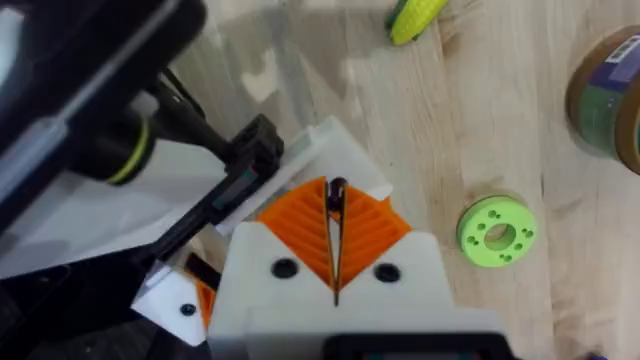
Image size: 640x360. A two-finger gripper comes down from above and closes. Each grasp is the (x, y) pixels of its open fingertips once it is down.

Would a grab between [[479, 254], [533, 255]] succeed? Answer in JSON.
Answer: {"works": false, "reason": "finger_hits_object"}

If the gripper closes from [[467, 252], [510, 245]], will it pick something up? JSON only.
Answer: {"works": false, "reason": "too_narrow"}

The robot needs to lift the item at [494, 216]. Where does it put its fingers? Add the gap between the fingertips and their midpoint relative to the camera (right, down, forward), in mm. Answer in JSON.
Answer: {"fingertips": [[494, 226], [528, 197]], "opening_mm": 50, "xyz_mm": [221, 45, 432]}

